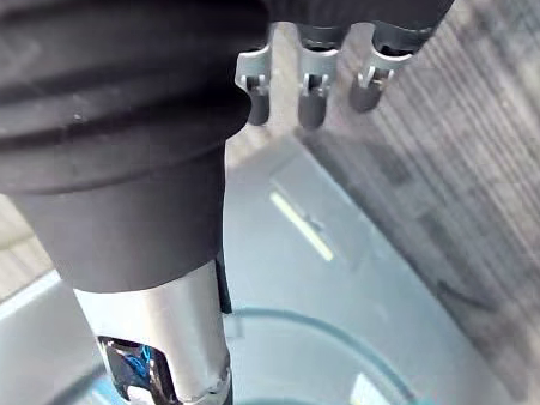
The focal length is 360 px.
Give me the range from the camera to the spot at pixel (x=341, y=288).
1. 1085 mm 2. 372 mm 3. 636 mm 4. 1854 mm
2. 372 mm
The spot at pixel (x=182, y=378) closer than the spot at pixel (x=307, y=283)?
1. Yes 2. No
1. Yes
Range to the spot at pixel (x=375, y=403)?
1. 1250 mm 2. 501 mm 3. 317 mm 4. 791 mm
3. 317 mm
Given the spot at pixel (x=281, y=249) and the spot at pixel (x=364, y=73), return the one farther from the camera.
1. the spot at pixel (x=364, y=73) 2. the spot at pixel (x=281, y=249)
2. the spot at pixel (x=281, y=249)
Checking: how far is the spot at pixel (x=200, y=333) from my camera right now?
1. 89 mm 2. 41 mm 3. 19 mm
1. 89 mm
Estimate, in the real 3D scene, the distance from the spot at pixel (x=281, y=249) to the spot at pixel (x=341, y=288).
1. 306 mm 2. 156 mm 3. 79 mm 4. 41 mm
3. 79 mm
